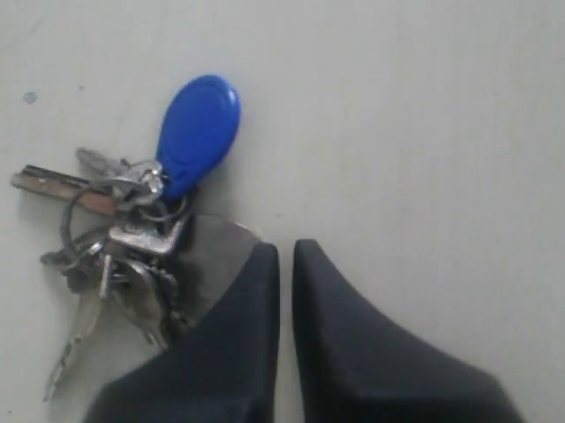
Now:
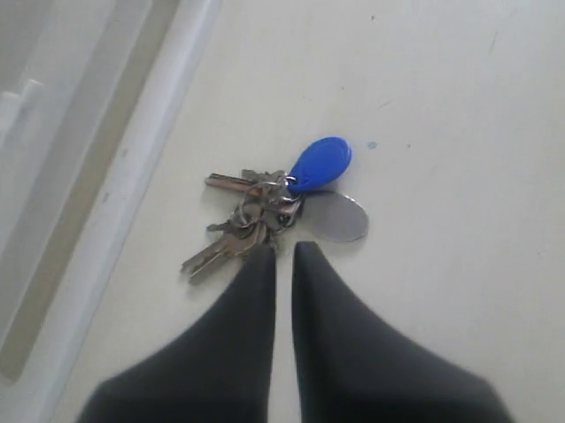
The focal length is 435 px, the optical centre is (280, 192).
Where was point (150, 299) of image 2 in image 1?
out of view
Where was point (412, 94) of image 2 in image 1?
out of view
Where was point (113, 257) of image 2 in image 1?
out of view
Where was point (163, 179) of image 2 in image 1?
out of view
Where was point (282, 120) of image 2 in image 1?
out of view
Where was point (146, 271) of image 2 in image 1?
out of view
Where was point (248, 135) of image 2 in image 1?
out of view
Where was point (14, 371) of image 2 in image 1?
out of view
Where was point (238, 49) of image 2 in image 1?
out of view
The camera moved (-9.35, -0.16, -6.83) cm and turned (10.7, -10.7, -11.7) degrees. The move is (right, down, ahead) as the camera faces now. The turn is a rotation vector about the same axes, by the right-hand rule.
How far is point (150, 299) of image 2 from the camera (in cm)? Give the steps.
Match in image 1: out of view, so can't triangulate
Depth ~ 23.8 cm
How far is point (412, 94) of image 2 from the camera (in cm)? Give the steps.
Match in image 1: out of view, so can't triangulate
Depth ~ 22.8 cm
